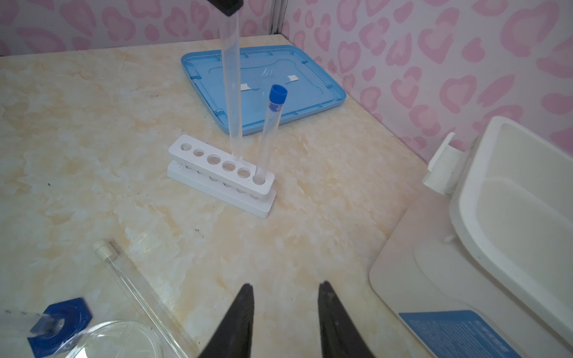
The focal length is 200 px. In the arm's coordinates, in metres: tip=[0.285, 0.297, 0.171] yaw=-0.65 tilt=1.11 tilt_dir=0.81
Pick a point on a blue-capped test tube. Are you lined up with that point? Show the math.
Blue-capped test tube: at (277, 96)
Spot straight below the gripper: (251, 318)
Offset right in the picture ≈ -0.004 m
Offset up in the picture ≈ 0.151 m
Picture right, in the arm's axes = (cos(yaw), sin(yaw)) = (cos(-0.65), sin(-0.65)) = (0.796, -0.605)
Picture up, in the arm's axes = (-sin(yaw), cos(yaw)) = (0.605, 0.796)
Move = offset right * picture right + offset up * picture up = -0.004 * (0.796, -0.605) + 0.151 * (0.605, 0.796) = (0.088, 0.123) m
Goal = tip + move = (0.285, 0.297) + (0.088, 0.123) = (0.373, 0.420) m
Length of the move = sqrt(0.088^2 + 0.123^2) = 0.151 m
Lined up (within 0.02 m)? 0.151 >= 0.02, so no
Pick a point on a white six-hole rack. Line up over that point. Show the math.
White six-hole rack: at (203, 167)
Spot straight below the gripper: (251, 318)
Offset right in the picture ≈ -0.078 m
Offset up in the picture ≈ 0.149 m
Picture right, in the arm's axes = (cos(yaw), sin(yaw)) = (cos(-0.65), sin(-0.65)) = (0.796, -0.605)
Picture up, in the arm's axes = (-sin(yaw), cos(yaw)) = (0.605, 0.796)
Move = offset right * picture right + offset up * picture up = -0.078 * (0.796, -0.605) + 0.149 * (0.605, 0.796) = (0.028, 0.166) m
Goal = tip + move = (0.285, 0.297) + (0.028, 0.166) = (0.313, 0.463) m
Length of the move = sqrt(0.028^2 + 0.166^2) = 0.168 m
Lined up before moving (within 0.02 m)? 0.168 >= 0.02, so no
